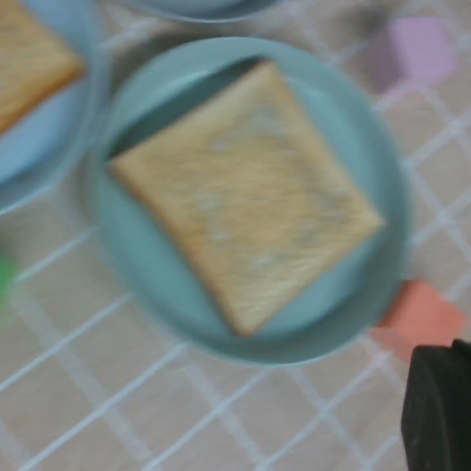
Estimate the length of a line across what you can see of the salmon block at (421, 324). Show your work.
True size ≈ 4.4 cm
Opposite edges: (399, 356), (442, 295)
Apparent size = √((442 - 399)² + (356 - 295)²) = 75 px
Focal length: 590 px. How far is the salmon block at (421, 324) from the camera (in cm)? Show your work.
Distance from the camera = focal length · true size / apparent size = 590 · 4.4 / 75 = 34.6 cm
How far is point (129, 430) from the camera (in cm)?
31.0
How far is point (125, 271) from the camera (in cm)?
31.1
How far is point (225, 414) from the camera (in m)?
0.33
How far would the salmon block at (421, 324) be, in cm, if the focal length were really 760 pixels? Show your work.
Distance from the camera = focal length · true size / apparent size = 760 · 4.4 / 75 = 44.6 cm
